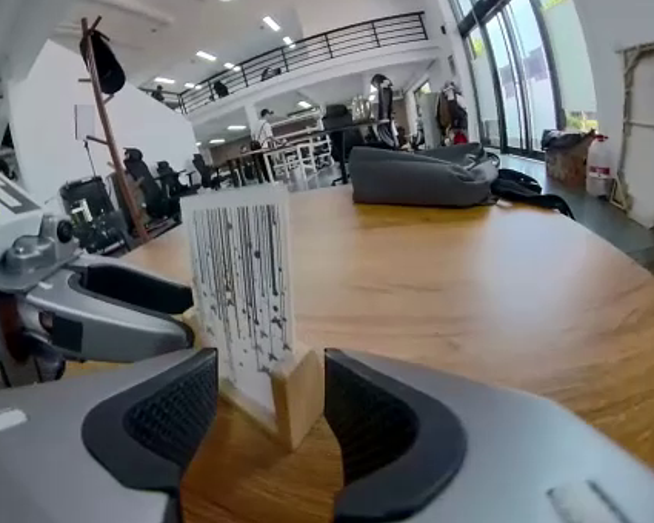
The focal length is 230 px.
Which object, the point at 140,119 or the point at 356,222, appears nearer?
the point at 356,222

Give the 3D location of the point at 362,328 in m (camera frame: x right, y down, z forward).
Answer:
(0.031, 0.057, 0.203)

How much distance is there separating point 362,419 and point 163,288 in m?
0.161

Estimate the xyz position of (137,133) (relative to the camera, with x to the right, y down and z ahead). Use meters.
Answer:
(-3.160, -2.210, 2.730)

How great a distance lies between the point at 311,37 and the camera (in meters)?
4.025

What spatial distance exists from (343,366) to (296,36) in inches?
270.74

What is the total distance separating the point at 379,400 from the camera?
7.7 cm

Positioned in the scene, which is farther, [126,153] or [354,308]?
[126,153]

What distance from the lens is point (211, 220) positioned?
4.05 inches

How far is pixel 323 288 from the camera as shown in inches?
10.43

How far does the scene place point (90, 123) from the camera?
4.389ft

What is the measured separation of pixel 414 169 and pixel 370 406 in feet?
1.499

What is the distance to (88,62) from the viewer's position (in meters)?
0.373

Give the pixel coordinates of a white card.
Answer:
(240, 271)

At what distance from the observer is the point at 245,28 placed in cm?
355.6

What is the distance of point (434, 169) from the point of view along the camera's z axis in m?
0.418

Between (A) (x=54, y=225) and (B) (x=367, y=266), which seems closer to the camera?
(A) (x=54, y=225)

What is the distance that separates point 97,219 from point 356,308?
1.670 meters
